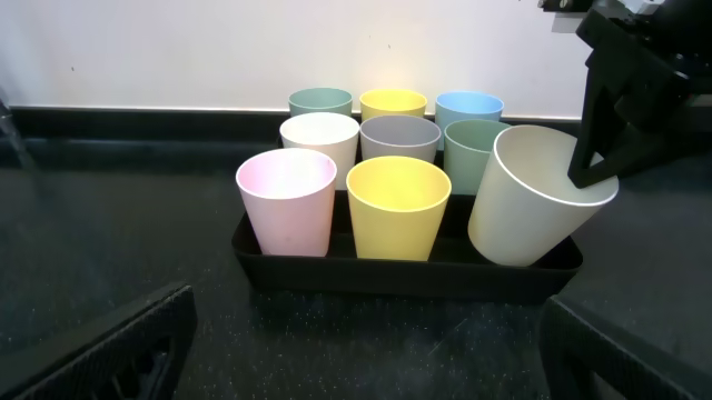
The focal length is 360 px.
Give a pixel on the pink cup, and its distance along the optical axis in cm.
Answer: (287, 200), 26.3 cm
Looking at this photo, what's the depth of point (417, 60), in cm? Use a full sentence.
Answer: In this image, the depth of point (417, 60) is roughly 52.7 cm.
Order point (427, 93) and the black tray near (389, 279) by distance to the camera: which is closest? Use a full sentence.
Answer: Between the black tray near (389, 279) and point (427, 93), the nearer to the camera turns out to be the black tray near (389, 279).
